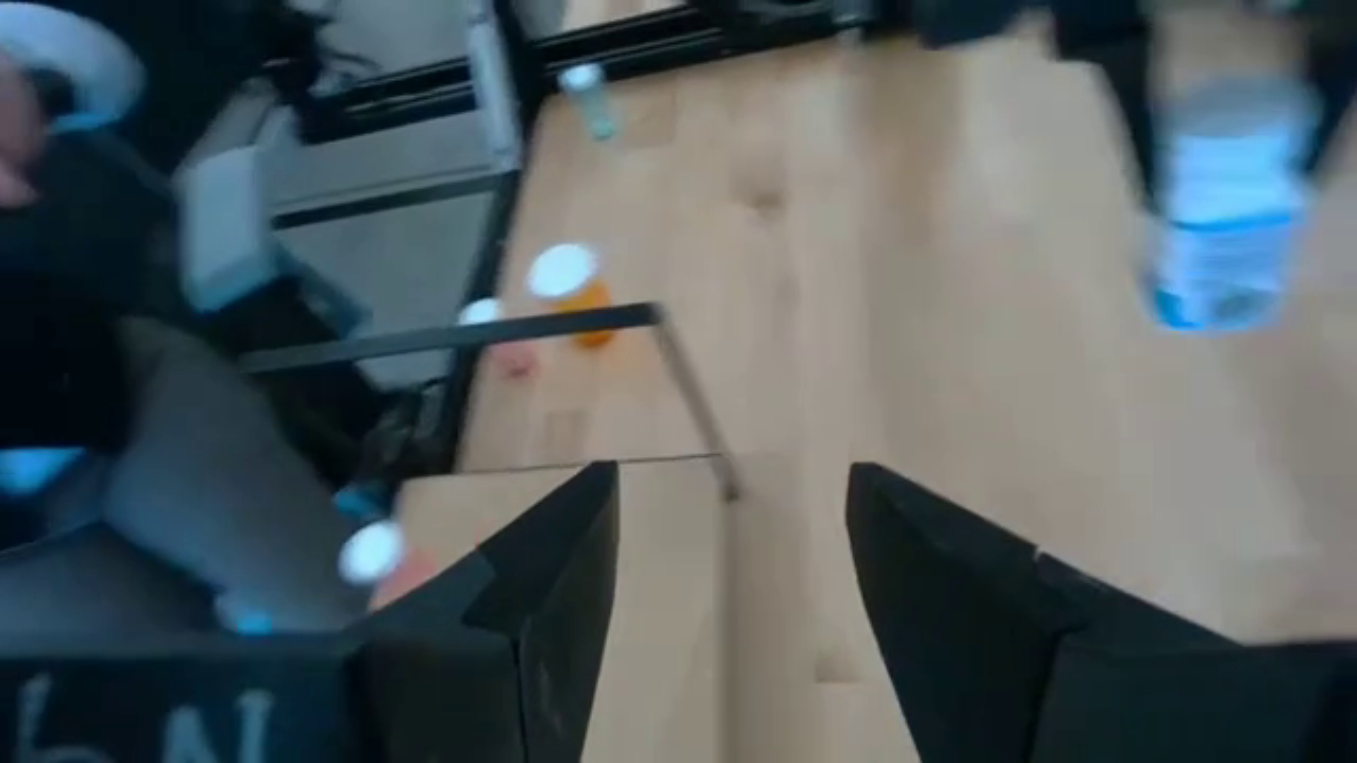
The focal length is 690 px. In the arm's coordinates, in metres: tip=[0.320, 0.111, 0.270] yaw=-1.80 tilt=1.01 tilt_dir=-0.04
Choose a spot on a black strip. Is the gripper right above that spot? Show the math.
Black strip: pixel (609, 318)
Spot straight below the gripper: (868, 741)
Offset right in the image: about -0.066 m
Offset up in the image: about 0.125 m
Image right, in the arm's axes = (cos(yaw), sin(yaw)) = (cos(-1.80), sin(-1.80)) = (-0.227, -0.974)
Image up, in the arm's axes = (-sin(yaw), cos(yaw)) = (0.974, -0.227)
Move = offset right * image right + offset up * image up = -0.066 * (-0.227, -0.974) + 0.125 * (0.974, -0.227) = (0.137, 0.036) m
Goal = tip + move = (0.320, 0.111) + (0.137, 0.036) = (0.457, 0.147) m
Distance to move = sqrt(0.137^2 + 0.036^2) = 0.142 m
Lined up (within 0.02 m)? 0.142 >= 0.02, so no
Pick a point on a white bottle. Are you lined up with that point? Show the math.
White bottle: pixel (1232, 193)
Spot straight below the gripper: (868, 741)
Offset right in the image: about 0.150 m
Offset up in the image: about 0.131 m
Image right, in the arm's axes = (cos(yaw), sin(yaw)) = (cos(-1.80), sin(-1.80)) = (-0.227, -0.974)
Image up, in the arm's axes = (-sin(yaw), cos(yaw)) = (0.974, -0.227)
Move = offset right * image right + offset up * image up = 0.150 * (-0.227, -0.974) + 0.131 * (0.974, -0.227) = (0.094, -0.176) m
Goal = tip + move = (0.320, 0.111) + (0.094, -0.176) = (0.414, -0.065) m
Distance to move = sqrt(0.094^2 + (-0.176)^2) = 0.200 m
Lined up (within 0.02 m)? 0.200 >= 0.02, so no
